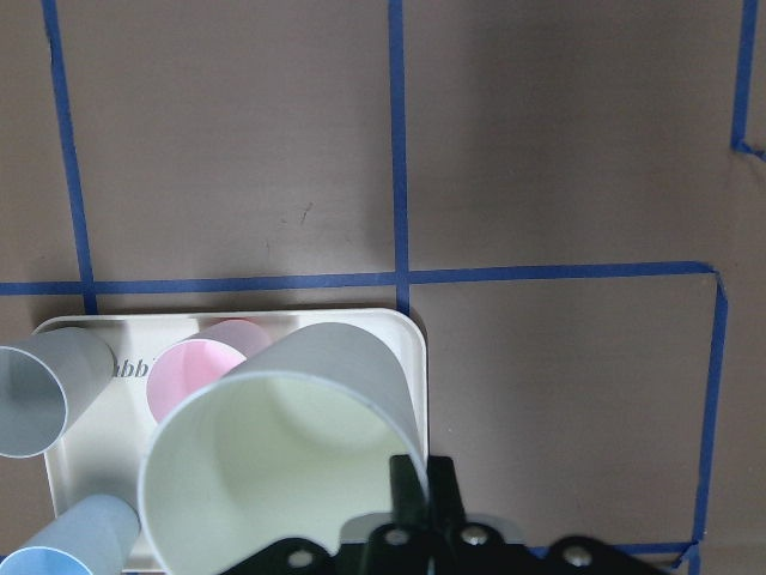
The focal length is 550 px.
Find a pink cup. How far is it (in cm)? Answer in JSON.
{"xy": [200, 358], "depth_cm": 40.9}
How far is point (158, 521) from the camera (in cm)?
15.3
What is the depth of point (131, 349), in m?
0.434
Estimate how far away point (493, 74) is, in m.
0.386
